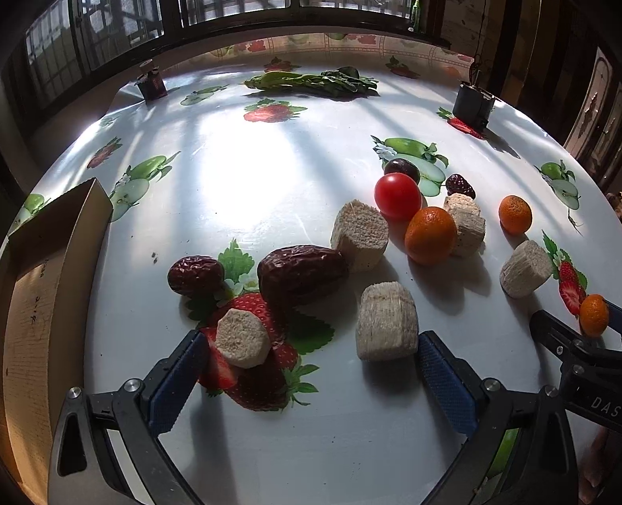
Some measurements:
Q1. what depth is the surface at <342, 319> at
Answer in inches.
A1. 4.5

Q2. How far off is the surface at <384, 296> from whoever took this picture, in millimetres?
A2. 98

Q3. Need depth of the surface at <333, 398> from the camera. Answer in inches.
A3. 3.7

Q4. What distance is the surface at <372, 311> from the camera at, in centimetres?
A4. 9.4

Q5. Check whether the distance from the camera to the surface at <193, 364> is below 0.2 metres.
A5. yes

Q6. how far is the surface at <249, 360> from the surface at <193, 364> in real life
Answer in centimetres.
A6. 2.6

